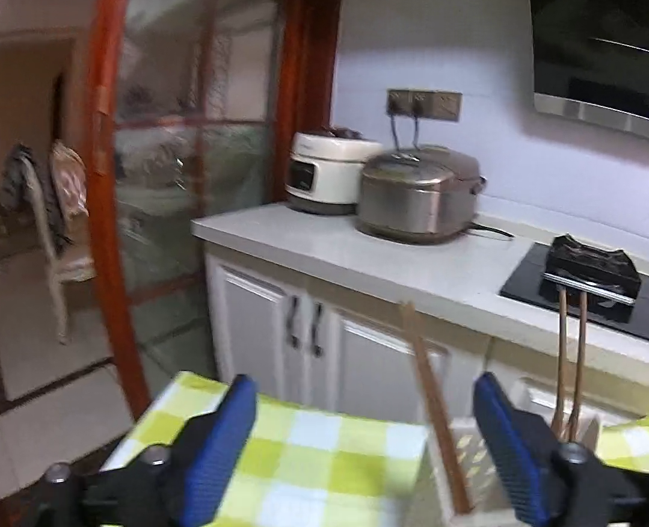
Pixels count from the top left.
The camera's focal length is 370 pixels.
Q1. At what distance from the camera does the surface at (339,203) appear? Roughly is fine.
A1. 40 in.

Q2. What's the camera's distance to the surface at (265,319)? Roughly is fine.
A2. 35 in.

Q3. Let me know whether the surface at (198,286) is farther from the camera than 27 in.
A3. Yep.

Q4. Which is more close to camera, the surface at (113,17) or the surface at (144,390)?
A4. The surface at (113,17).

